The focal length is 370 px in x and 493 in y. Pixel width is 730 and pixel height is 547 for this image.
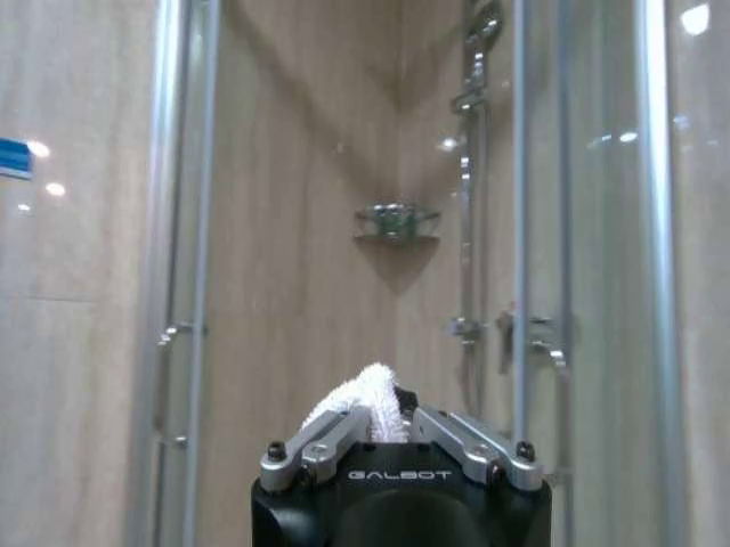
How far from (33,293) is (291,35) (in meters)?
0.912

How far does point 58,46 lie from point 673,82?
1367 millimetres

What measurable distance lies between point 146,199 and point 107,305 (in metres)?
0.215

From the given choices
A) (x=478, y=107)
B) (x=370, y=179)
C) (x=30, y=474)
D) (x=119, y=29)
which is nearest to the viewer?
(x=30, y=474)

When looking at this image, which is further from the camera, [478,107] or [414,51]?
[414,51]

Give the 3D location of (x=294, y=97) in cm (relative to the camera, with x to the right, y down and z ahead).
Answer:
(-25.0, -45.9, 124.4)

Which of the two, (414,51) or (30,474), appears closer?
(30,474)

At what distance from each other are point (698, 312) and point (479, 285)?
20.42 inches

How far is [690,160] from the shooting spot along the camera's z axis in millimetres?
732

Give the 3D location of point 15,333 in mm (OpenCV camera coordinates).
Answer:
(-763, 87, 795)

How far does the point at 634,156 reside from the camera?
0.779 metres

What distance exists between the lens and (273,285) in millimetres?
1152

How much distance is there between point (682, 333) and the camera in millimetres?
709

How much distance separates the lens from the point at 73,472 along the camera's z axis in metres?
0.837

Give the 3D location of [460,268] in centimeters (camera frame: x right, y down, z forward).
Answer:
(29.6, -2.7, 120.8)

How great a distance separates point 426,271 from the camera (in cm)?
133.1

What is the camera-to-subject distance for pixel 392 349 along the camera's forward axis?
54.67 inches

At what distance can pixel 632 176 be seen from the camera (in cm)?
77.6

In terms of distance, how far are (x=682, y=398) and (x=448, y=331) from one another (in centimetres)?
62.1

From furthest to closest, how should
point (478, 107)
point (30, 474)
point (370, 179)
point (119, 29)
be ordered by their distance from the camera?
point (370, 179) → point (478, 107) → point (119, 29) → point (30, 474)

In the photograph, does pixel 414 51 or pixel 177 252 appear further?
pixel 414 51

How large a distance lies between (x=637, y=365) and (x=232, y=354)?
0.988m

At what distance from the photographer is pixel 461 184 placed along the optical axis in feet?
4.038
